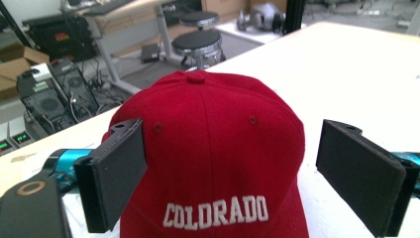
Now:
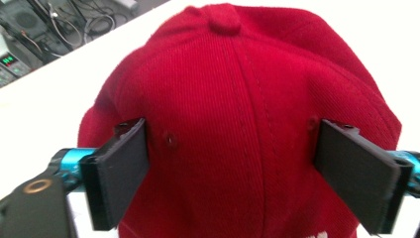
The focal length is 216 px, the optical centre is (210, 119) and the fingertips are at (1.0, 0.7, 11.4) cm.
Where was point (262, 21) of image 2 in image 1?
[224, 79]
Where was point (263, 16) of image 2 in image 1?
[224, 77]
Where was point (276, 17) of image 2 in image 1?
[232, 77]
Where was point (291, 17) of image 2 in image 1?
[241, 78]
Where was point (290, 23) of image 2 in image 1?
[240, 80]
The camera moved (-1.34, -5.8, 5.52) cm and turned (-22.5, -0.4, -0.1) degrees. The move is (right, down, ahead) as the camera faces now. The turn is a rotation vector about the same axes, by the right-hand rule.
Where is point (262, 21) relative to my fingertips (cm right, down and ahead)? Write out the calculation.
In image 1: (224, 79)
Lens distortion: small
With the camera's turn undone = (224, 79) rotated by (22.5, 0.4, 0.1) degrees = (228, -21)
Disparity in y = -21 − 21 = -42 px
Pixels from centre = -21 − 119 = -140 px
Depth = (focal length × move down − pixels from centre × move ahead) ÷ disparity = (216 × (-5.8) − (-140) × 5.52) ÷ (-42) = (-1252.8 − (-772.8)) ÷ (-42) = -480 ÷ (-42) = 11.4 cm
Right of the camera = (x − centre x) × depth ÷ focal length = (262 − 210) × 11.4 ÷ 216 = 2.7 cm
Down from the camera = (y − centre y) × depth ÷ focal length = (21 − 119) × 11.4 ÷ 216 = -5.2 cm
Offset = (right, down, depth) − fingertips = (2.7, -5.2, 11.4) − (1.0, 0.7, 11.4) = (1.7, -5.9, 0.0) cm
Would the fingertips close on that exact spot? no
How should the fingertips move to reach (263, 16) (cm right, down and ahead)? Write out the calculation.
In image 1: (224, 77)
Lens distortion: small
With the camera's turn undone = (224, 77) rotated by (22.5, 0.4, 0.1) degrees = (228, -24)
Disparity in y = -24 − 16 = -40 px
Pixels from centre = -24 − 119 = -143 px
Depth = (focal length × move down − pixels from centre × move ahead) ÷ disparity = (216 × (-5.8) − (-143) × 5.52) ÷ (-40) = (-1252.8 − (-789.36)) ÷ (-40) = -463.44 ÷ (-40) = 11.6 cm
Right of the camera = (x − centre x) × depth ÷ focal length = (263 − 210) × 11.6 ÷ 216 = 2.8 cm
Down from the camera = (y − centre y) × depth ÷ focal length = (16 − 119) × 11.6 ÷ 216 = -5.5 cm
Offset = (right, down, depth) − fingertips = (2.8, -5.5, 11.6) − (1.0, 0.7, 11.4) = (1.8, -6.2, 0.2) cm
Would the fingertips close on that exact spot? no
